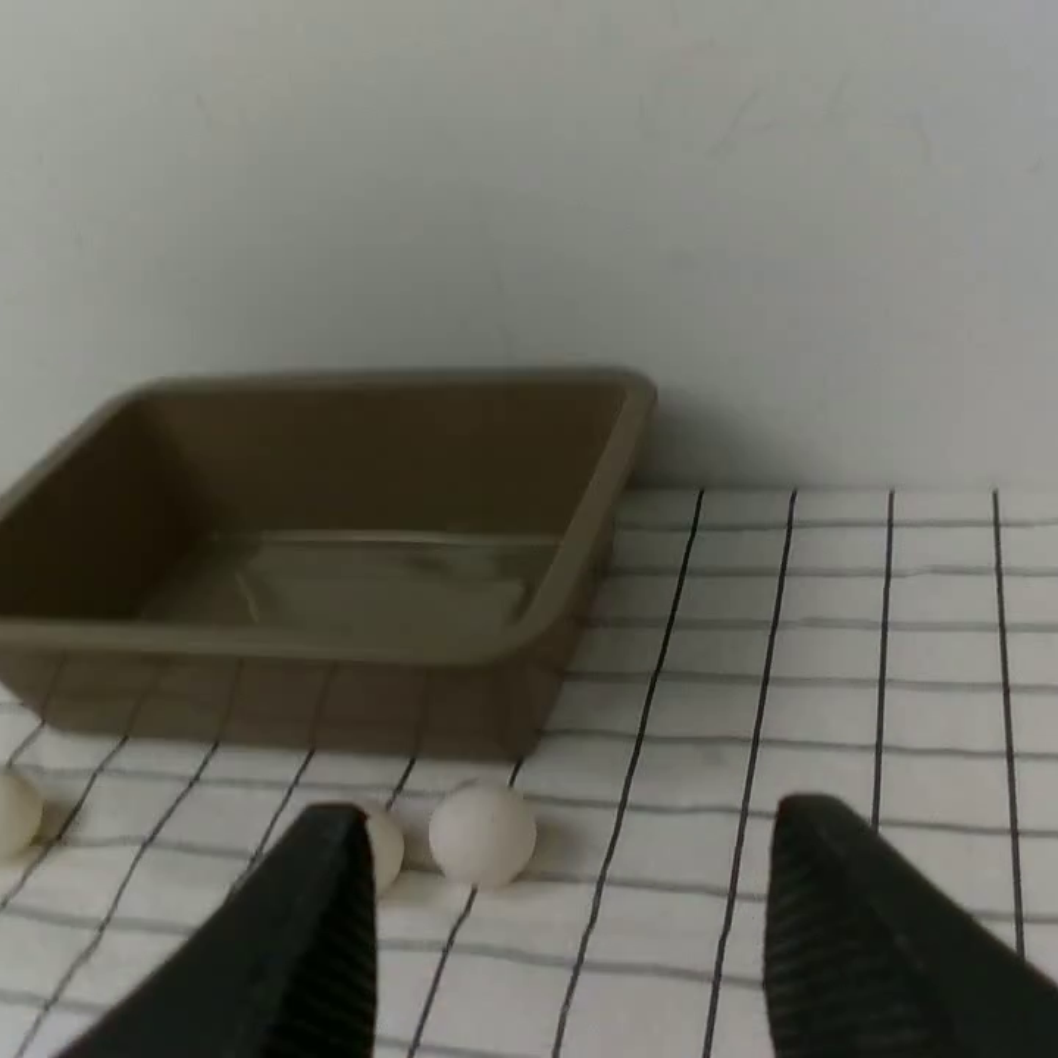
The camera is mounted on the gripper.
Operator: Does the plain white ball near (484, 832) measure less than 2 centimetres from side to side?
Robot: No.
